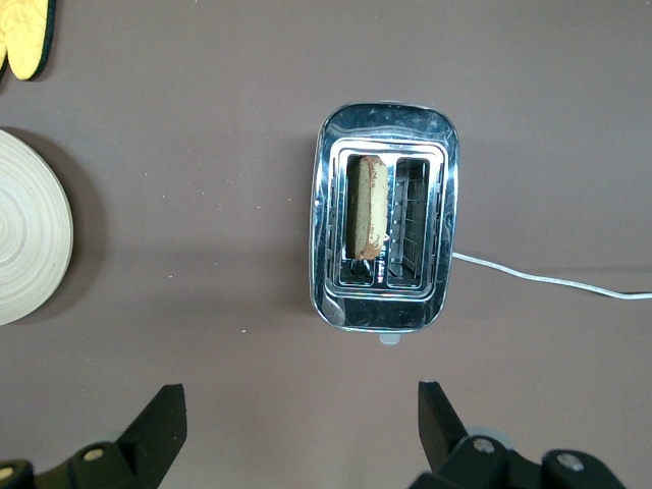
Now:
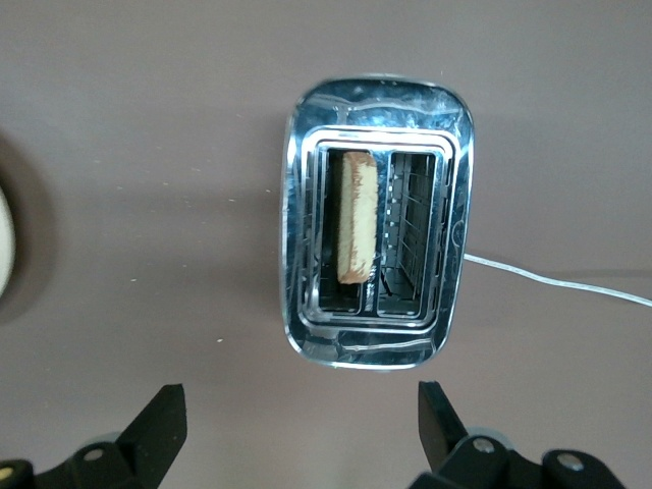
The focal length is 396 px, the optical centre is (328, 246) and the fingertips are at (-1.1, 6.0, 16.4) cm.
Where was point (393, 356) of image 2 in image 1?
[400, 320]
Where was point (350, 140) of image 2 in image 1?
[366, 148]
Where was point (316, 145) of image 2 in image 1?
[339, 152]
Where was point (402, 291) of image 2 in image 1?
[405, 276]
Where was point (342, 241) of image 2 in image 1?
[360, 225]
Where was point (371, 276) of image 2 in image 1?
[382, 254]
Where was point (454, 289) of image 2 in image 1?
[448, 265]
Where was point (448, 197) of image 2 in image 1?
[441, 192]
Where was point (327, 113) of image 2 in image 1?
[348, 128]
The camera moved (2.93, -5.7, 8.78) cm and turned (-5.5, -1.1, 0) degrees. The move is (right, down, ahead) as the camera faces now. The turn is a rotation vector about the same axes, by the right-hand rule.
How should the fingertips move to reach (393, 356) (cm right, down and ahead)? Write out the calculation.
Same point in image 1: (400, 320)
Lens distortion: small
With the camera's turn undone = (400, 320) rotated by (5.5, 1.1, 0) degrees = (407, 281)
Shift in y = 281 − 356 = -75 px
Pixels from centre = 281 − 246 = 35 px
Depth = (focal length × move down − pixels from centre × move ahead) / shift = (396 × (-5.7) − 35 × 8.78) / (-75) = (-2257.2 − 307.3) / (-75) = -2564.5 / (-75) = 34.2 cm
Right of the camera = (x − centre x) × depth / focal length = (393 − 328) × 34.2 / 396 = 5.6 cm
Down from the camera = (y − centre y) × depth / focal length = (356 − 246) × 34.2 / 396 = 9.5 cm
From the fingertips = (right, down, depth) − fingertips = (5.6, 9.5, 34.2) − (-1.1, 6.0, 16.4) = (6.7, 3.5, 17.8) cm
Between the fingers? no
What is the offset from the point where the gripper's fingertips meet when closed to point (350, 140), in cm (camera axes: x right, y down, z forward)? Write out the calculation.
Same point in image 1: (366, 148)
Lens distortion: small
With the camera's turn undone = (366, 148) rotated by (5.5, 1.1, 0) degrees = (375, 106)
Shift in y = 106 − 140 = -34 px
Pixels from centre = 106 − 246 = -140 px
Depth = (focal length × move down − pixels from centre × move ahead) / shift = (396 × (-5.7) − (-140) × 8.78) / (-34) = (-2257.2 − (-1229.2)) / (-34) = -1028 / (-34) = 30.2 cm
Right of the camera = (x − centre x) × depth / focal length = (350 − 328) × 30.2 / 396 = 1.7 cm
Down from the camera = (y − centre y) × depth / focal length = (140 − 246) × 30.2 / 396 = -8.1 cm
From the fingertips = (right, down, depth) − fingertips = (1.7, -8.1, 30.2) − (-1.1, 6.0, 16.4) = (2.8, -14.1, 13.8) cm
Between the fingers? no
